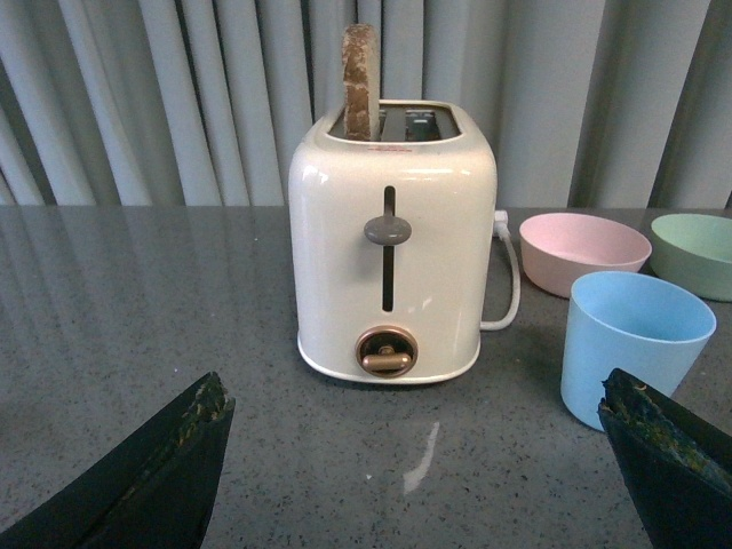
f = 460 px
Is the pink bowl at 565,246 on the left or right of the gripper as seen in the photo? right
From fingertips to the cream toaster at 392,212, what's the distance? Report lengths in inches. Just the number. 6.1
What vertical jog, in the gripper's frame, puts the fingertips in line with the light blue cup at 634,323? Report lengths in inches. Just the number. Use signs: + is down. 4.1
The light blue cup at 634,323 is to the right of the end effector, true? yes
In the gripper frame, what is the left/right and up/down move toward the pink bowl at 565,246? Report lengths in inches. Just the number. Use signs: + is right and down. [8.1, 5.5]
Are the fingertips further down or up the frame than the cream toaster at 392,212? down
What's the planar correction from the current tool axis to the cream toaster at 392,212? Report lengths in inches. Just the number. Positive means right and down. [0.2, 0.8]
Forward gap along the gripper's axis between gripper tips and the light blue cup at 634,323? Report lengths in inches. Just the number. 6.5
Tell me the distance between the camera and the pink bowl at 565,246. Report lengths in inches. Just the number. 19.1
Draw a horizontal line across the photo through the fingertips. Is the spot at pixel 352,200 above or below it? above
